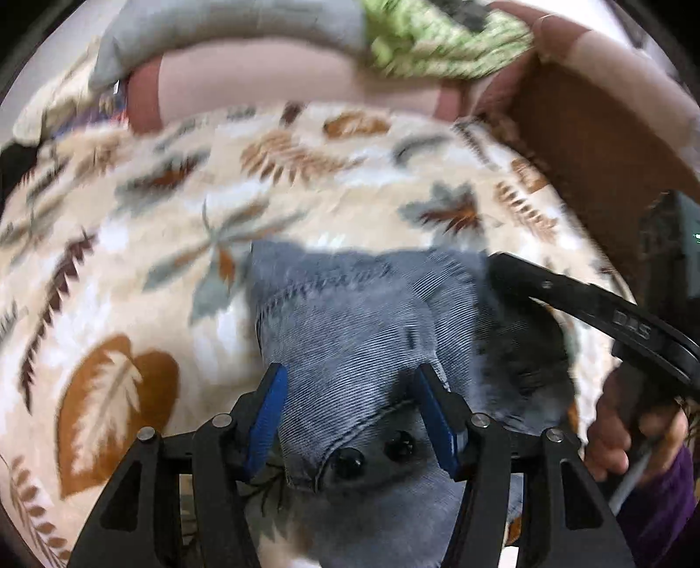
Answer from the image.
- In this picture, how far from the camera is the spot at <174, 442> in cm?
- 6.4 cm.
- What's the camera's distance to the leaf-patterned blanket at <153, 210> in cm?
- 23.0 cm.
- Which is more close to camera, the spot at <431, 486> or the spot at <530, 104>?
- The spot at <431, 486>.
